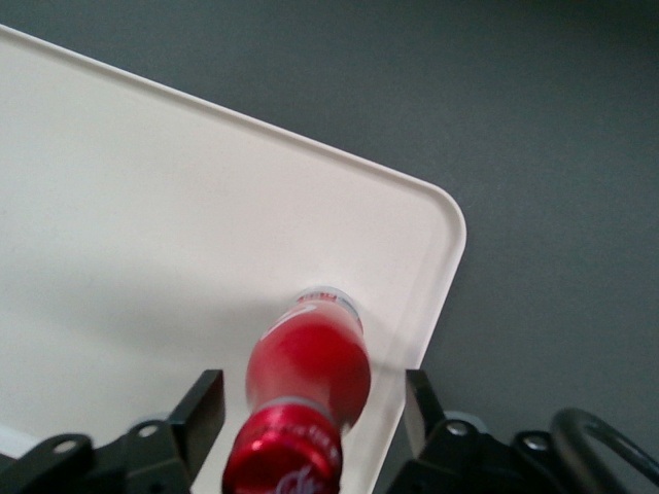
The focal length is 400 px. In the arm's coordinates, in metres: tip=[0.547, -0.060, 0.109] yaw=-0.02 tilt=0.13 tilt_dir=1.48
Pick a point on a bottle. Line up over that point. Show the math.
Bottle: at (309, 376)
Where the gripper would land: (309, 383)
Offset right in the picture ≈ 0.001 m
Offset up in the picture ≈ 0.008 m
Picture right, in the arm's axes = (cos(yaw), sin(yaw)) = (cos(-0.02), sin(-0.02)) = (1.000, -0.020)
Picture up, in the arm's axes = (-sin(yaw), cos(yaw)) = (0.020, 1.000)
Move = offset right × picture right + offset up × picture up = 0.001 × (1.000, -0.020) + 0.008 × (0.020, 1.000) = (0.001, 0.008) m
Target = tip + move = (0.547, -0.060) + (0.001, 0.008) = (0.548, -0.052) m
Length of the move = √(0.001² + 0.008²) = 0.008 m
Already lined up (within 0.02 m)? 0.008 < 0.02, so yes
